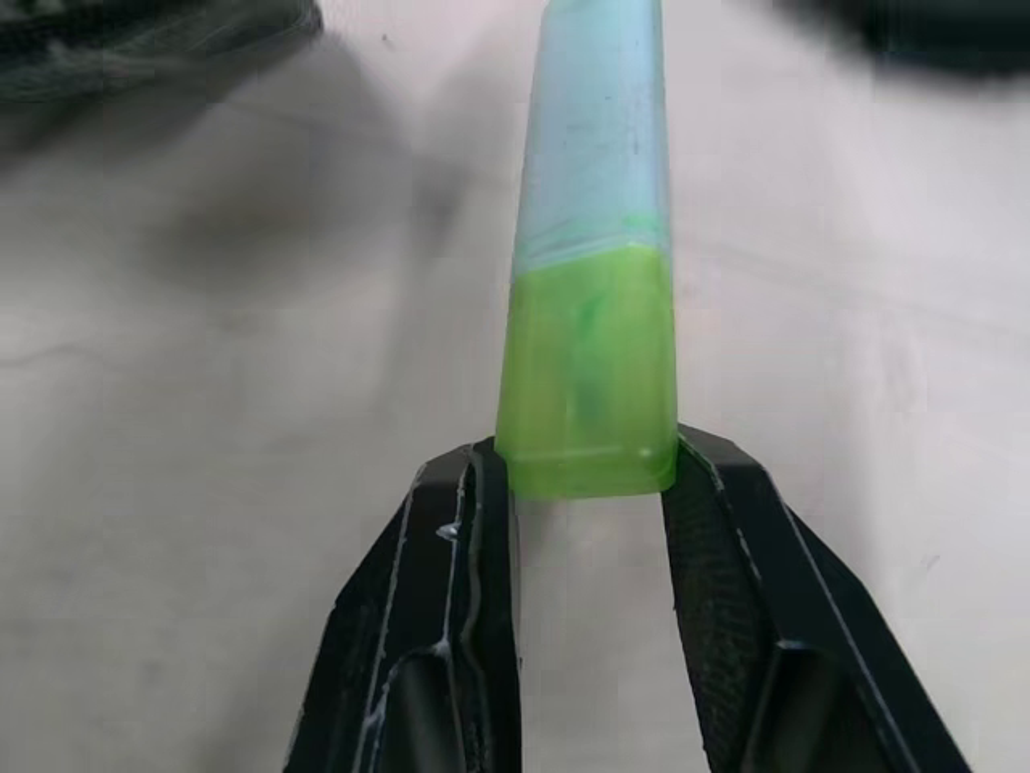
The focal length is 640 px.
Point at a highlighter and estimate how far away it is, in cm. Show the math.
Location: (593, 242)
Opposite edges: (514, 249), (670, 249)
Size in the image = 670 - 514 = 156 px
Physical size: about 2.4 cm
Depth = focal length * physical size / size in the image = 640 * 2.4 / 156 = 9.8 cm
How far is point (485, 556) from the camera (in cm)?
6.8
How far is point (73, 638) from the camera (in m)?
0.102
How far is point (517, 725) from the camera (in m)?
0.063
